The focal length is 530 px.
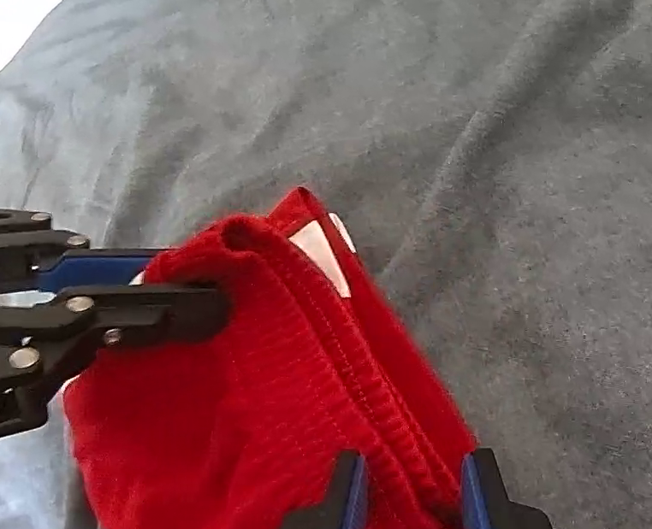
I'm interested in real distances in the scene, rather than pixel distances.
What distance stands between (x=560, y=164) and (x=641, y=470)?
0.094m

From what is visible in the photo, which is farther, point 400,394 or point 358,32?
point 358,32

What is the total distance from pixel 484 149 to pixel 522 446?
9.6cm

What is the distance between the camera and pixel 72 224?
32.3 centimetres

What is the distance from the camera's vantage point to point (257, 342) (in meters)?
0.152

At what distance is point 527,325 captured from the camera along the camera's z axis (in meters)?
0.133

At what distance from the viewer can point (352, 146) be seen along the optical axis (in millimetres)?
202

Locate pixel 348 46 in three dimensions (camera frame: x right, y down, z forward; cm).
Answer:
(0.8, -10.6, 24.1)

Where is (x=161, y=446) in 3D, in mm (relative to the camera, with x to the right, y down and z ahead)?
(-57, 59, 164)

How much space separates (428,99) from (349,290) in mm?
85

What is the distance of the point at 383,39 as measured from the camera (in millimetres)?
229

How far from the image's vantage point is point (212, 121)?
0.274 meters

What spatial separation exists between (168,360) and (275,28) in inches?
8.50

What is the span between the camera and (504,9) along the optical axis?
0.183 meters

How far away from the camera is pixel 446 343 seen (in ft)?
0.474

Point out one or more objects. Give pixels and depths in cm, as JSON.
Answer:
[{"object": "pants", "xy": [252, 418], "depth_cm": 14.5}]

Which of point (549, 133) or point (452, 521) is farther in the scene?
point (549, 133)

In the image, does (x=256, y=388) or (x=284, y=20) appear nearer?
(x=256, y=388)
